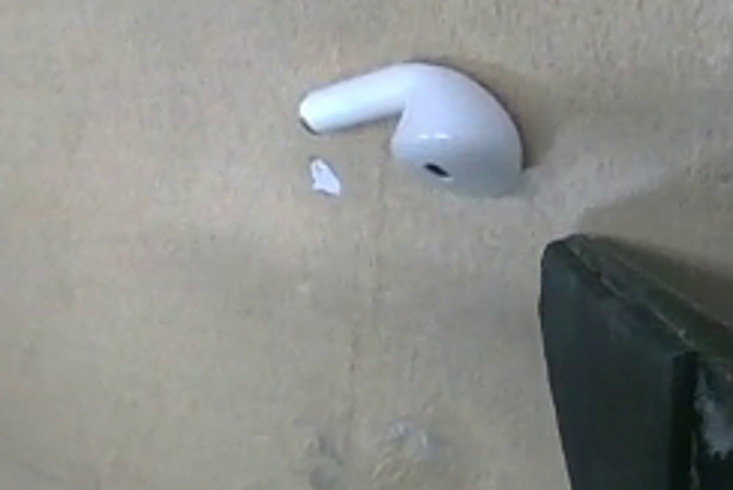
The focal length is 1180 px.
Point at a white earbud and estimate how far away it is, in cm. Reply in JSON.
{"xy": [458, 136], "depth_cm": 14.3}
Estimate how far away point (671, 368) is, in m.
0.104
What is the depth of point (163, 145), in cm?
19.3
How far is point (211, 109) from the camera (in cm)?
18.3
